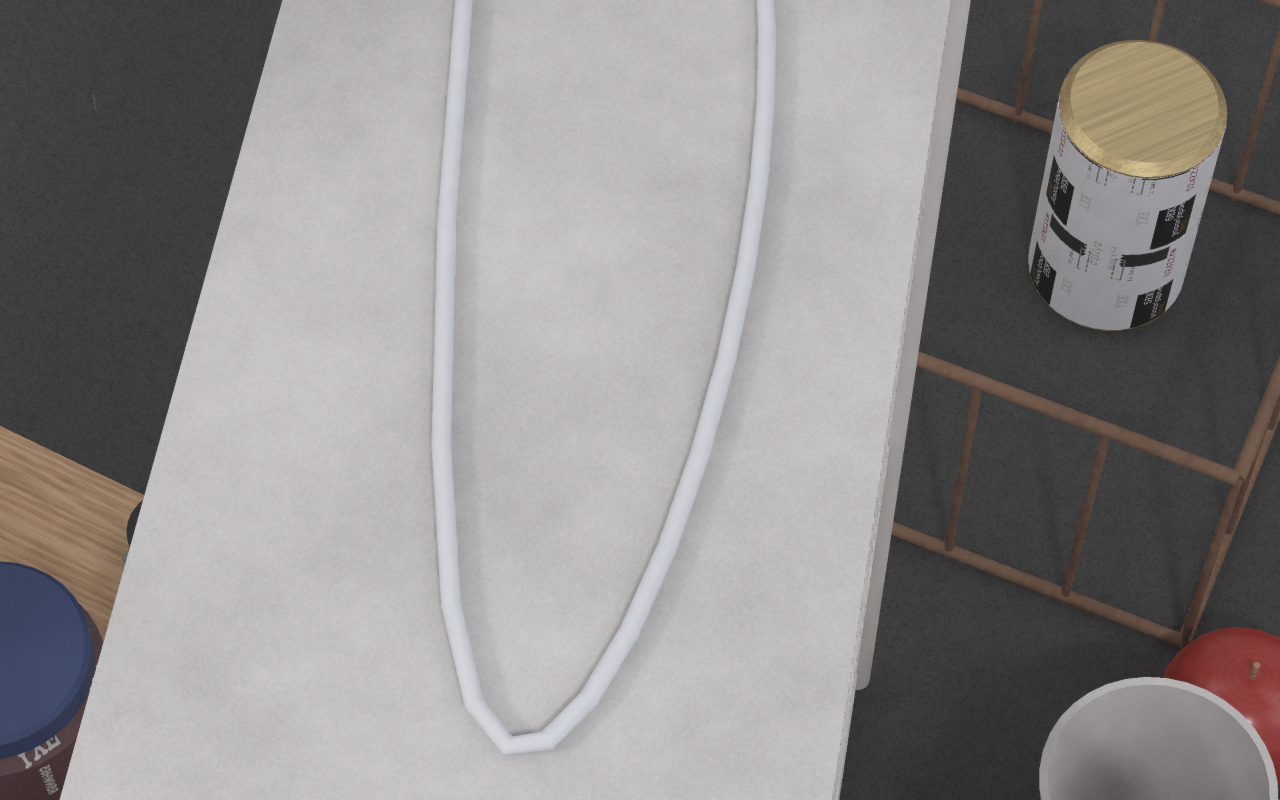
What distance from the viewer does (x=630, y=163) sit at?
74.0 centimetres

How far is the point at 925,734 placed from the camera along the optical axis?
4.176 feet

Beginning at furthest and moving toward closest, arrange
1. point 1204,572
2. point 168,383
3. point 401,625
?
point 168,383, point 1204,572, point 401,625

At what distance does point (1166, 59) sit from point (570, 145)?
59.5cm

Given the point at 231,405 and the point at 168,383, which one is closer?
the point at 231,405

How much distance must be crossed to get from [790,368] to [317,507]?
107 millimetres

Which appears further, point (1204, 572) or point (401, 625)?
point (1204, 572)

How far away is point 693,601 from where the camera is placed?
68.3 centimetres

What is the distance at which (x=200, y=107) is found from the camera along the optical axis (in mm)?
1423

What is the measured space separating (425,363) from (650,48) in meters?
0.099

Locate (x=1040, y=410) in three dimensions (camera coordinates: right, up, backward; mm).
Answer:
(146, -4, -1189)

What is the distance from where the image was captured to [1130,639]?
1294 millimetres

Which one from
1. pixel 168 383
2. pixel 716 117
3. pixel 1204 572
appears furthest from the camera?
pixel 168 383

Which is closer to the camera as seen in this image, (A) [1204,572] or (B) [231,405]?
(B) [231,405]

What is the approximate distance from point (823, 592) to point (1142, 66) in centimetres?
64.5

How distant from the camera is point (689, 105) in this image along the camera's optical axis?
74.8 cm

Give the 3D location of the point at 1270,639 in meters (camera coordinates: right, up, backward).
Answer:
(0.239, -0.091, -1.236)

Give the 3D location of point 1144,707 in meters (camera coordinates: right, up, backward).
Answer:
(0.185, -0.113, -1.193)

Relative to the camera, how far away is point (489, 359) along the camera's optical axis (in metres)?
0.713

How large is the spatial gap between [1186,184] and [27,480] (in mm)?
481

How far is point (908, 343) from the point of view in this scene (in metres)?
1.056

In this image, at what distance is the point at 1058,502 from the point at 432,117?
2.061 ft

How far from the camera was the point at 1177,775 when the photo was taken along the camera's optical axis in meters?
1.221
